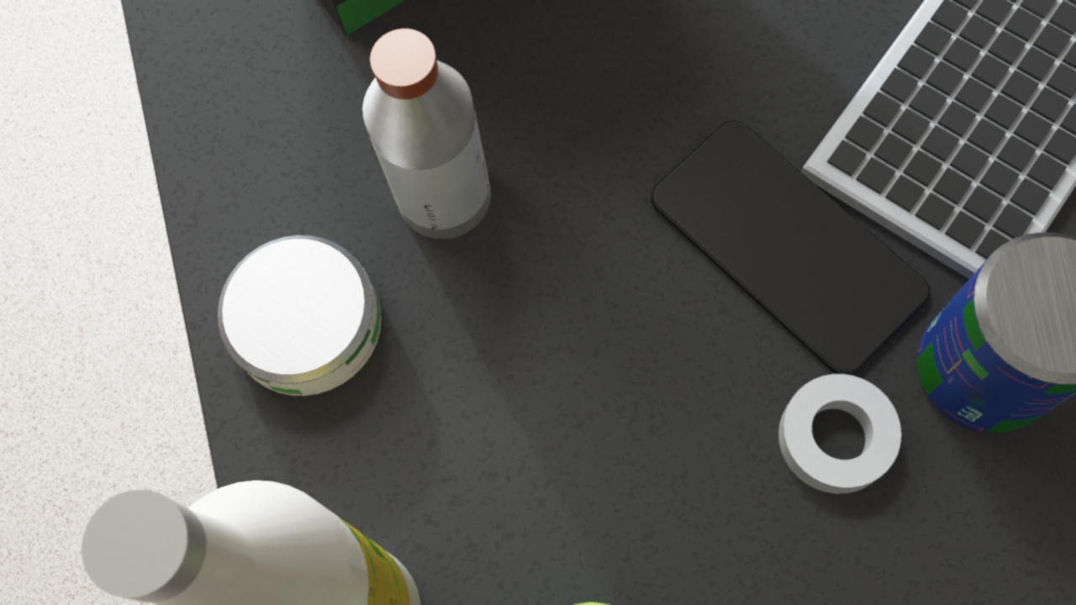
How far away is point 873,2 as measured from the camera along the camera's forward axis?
715 mm

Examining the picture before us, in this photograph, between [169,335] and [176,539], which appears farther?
[169,335]

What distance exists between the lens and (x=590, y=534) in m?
0.62

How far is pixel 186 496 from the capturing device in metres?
1.35

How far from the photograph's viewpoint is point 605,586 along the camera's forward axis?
609 mm

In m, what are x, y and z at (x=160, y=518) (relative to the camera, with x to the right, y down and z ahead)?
(-0.106, 0.061, 0.328)

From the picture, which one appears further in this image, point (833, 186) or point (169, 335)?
point (169, 335)

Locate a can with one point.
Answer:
(299, 315)

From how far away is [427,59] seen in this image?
21.17 inches

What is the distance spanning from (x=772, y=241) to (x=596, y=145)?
0.12m

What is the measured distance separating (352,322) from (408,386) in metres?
0.05

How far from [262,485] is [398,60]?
20.9cm

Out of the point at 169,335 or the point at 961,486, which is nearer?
the point at 961,486

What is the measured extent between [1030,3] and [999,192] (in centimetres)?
12.5

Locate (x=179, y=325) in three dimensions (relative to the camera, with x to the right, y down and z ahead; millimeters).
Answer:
(-436, 28, 1420)

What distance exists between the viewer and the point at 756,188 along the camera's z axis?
669 mm

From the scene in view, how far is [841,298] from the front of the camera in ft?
2.12

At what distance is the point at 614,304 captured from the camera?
0.66 metres
